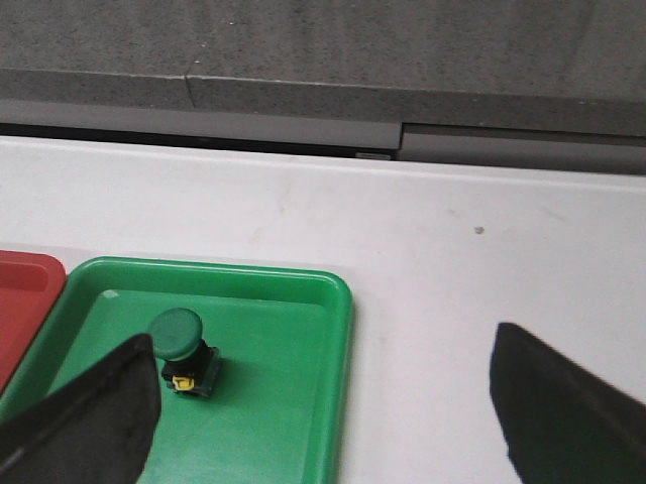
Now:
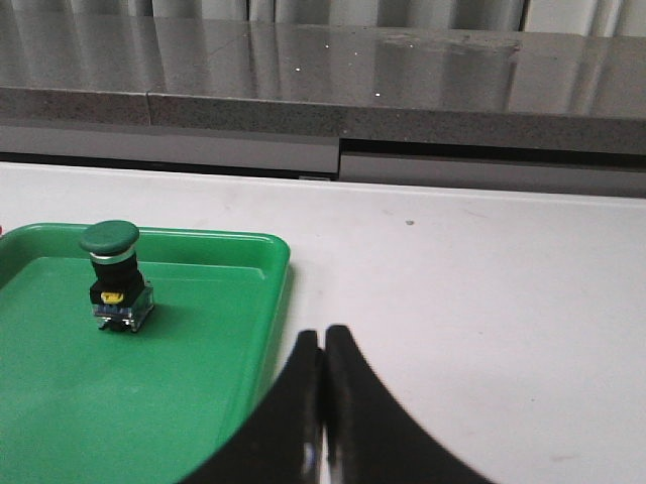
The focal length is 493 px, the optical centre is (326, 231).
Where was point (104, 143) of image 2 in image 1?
[146, 119]
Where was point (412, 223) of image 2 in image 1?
[482, 231]
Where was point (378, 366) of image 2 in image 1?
[446, 448]
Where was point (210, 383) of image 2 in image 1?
[284, 466]
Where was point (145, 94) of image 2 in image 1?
[184, 77]
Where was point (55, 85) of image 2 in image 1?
[84, 59]
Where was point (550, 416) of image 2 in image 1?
out of view
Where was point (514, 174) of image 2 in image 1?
[605, 156]
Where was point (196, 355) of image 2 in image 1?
[268, 428]
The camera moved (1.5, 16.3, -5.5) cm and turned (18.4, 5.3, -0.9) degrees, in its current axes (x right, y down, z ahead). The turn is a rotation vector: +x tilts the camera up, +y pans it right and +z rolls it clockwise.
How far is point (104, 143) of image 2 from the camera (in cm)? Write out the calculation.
In image 1: (146, 119)
Lens distortion: small
Corrected for the turn = (146, 119) rotated by (-18.4, -5.3, 0.9) degrees = (97, 275)
Shift in y = 275 − 143 = 132 px
Pixels from centre = 275 − 231 = 44 px
Depth = (focal length × move down − pixels from centre × move ahead) ÷ shift = (493 × 16.3 − 44 × (-5.5)) ÷ 132 = (8035.9 − (-242)) ÷ 132 = 8277.9 ÷ 132 = 62.7 cm
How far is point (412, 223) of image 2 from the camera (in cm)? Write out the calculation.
In image 1: (482, 231)
Lens distortion: small
Corrected for the turn = (482, 231) rotated by (-18.4, -5.3, 0.9) degrees = (438, 395)
Shift in y = 395 − 223 = 172 px
Pixels from centre = 395 − 231 = 164 px
Depth = (focal length × move down − pixels from centre × move ahead) ÷ shift = (493 × 16.3 − 164 × (-5.5)) ÷ 172 = (8035.9 − (-902)) ÷ 172 = 8937.9 ÷ 172 = 52.0 cm
